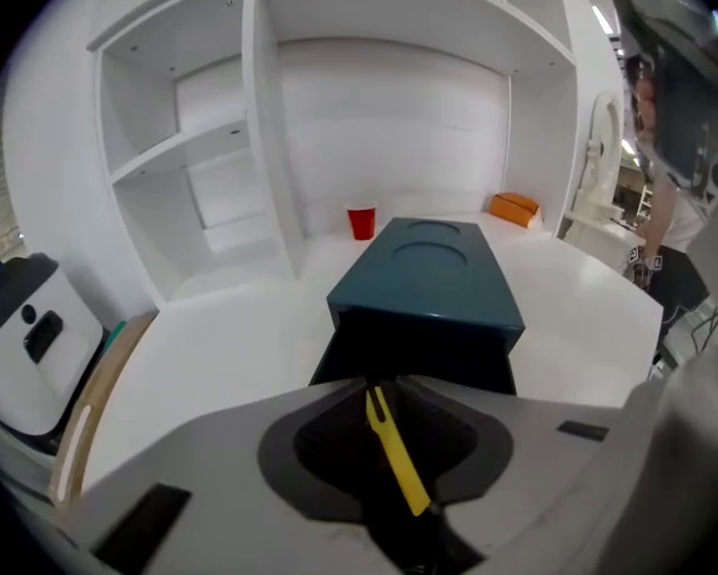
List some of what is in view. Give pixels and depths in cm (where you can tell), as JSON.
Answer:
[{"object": "yellow utility knife", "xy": [397, 451]}, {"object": "box", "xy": [427, 270], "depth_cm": 16.5}]

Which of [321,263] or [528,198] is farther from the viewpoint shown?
[528,198]

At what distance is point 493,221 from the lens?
446 mm

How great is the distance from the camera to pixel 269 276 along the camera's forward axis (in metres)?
0.315

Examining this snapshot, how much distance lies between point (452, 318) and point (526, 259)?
33.1 cm

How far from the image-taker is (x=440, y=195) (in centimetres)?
47.2

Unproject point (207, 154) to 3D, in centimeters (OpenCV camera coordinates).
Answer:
(-34.0, -29.9, 30.6)

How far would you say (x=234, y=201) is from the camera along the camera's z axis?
0.381 m

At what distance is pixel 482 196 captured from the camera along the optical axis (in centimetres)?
49.2

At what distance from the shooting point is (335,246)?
0.397 metres

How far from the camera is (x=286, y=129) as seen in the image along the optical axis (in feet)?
1.061

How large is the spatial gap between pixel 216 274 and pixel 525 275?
23.00 inches

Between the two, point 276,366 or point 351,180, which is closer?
point 276,366

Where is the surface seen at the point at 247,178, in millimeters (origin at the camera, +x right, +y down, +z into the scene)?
(-253, -249, 361)

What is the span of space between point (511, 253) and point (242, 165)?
60.2 centimetres

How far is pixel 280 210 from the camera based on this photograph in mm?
252

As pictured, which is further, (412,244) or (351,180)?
(351,180)

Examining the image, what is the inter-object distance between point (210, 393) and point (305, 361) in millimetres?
117
